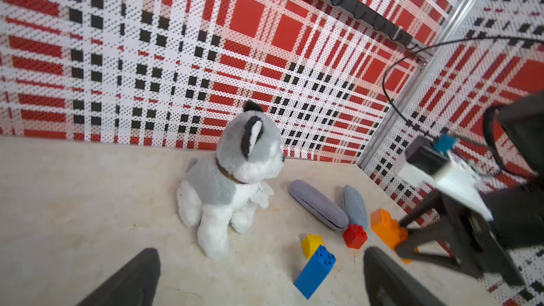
[request] Would the gripper have to move left or right to meet the small yellow brick seen at 312,242?
[reply] Right.
[request] Would the gripper have to move left or right to meet the plush dog?
[reply] Left.
[request] what is distance of the small yellow brick seen at 312,242 to the camera
[reply] I'd estimate 16.9 inches.
